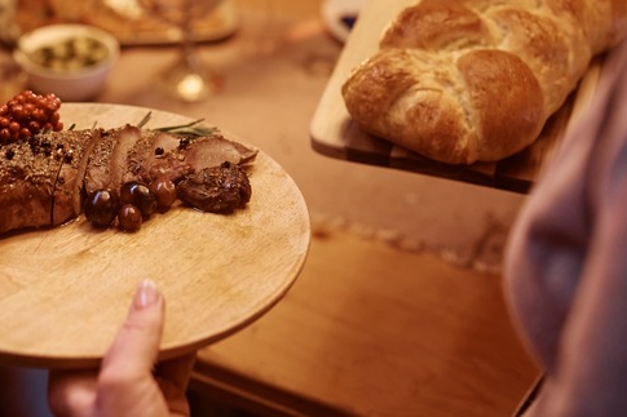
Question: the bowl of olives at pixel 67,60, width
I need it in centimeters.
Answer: About 11.1 cm.

